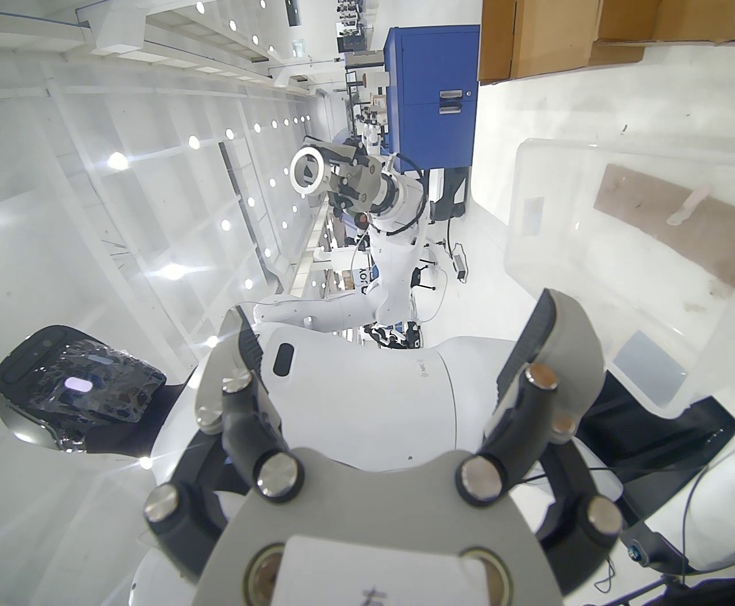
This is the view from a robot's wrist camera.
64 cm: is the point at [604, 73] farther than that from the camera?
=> no
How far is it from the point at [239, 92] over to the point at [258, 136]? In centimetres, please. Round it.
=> 93 cm
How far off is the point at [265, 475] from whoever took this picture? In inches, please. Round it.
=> 2 in
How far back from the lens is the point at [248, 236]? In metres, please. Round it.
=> 5.68 m
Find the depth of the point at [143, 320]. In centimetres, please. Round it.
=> 340 cm
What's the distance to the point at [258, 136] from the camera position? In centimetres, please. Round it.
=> 629 cm
